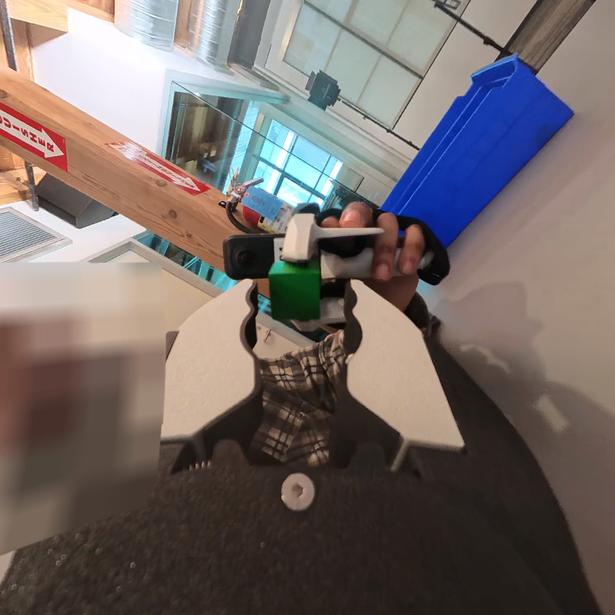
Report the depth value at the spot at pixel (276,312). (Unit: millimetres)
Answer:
140 millimetres
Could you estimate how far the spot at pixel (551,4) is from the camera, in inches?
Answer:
115.9 inches
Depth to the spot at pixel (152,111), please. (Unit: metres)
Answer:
1.958 metres
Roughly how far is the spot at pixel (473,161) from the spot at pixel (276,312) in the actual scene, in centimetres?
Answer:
39.4 centimetres
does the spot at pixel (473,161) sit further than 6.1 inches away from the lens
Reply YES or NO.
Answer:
YES
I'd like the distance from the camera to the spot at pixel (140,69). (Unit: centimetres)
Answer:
184.6 centimetres
